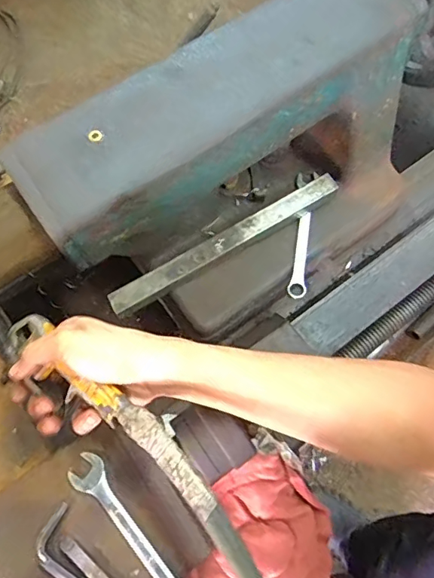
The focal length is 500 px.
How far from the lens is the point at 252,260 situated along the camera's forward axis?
598mm

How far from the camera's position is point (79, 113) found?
0.418m

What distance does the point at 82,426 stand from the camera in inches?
15.33

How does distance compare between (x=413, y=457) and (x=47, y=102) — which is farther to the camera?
(x=47, y=102)

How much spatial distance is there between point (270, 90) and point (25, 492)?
403 millimetres

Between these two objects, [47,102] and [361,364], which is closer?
[361,364]

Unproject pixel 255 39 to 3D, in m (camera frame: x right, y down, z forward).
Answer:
(0.035, -0.232, 0.443)

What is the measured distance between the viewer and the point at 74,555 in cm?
40.1

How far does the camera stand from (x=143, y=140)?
42.3 centimetres

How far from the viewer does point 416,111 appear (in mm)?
846

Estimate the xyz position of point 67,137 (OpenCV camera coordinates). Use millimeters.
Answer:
(-125, -127, 406)

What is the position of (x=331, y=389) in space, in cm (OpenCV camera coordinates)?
(8.6, 7.4, 38.2)

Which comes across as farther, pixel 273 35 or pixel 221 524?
pixel 273 35

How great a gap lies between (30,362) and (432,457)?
306 millimetres

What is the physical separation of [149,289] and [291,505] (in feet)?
0.898

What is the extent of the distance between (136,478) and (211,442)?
68mm

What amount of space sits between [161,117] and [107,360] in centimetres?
21.4

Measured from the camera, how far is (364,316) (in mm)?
669

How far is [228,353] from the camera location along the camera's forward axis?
15.31 inches

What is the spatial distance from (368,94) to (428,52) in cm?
11.4

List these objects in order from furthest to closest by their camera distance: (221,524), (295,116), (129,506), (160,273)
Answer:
(160,273), (295,116), (129,506), (221,524)

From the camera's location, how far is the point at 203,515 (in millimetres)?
345

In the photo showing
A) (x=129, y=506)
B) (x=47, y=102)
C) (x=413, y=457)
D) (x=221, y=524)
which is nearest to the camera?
(x=221, y=524)
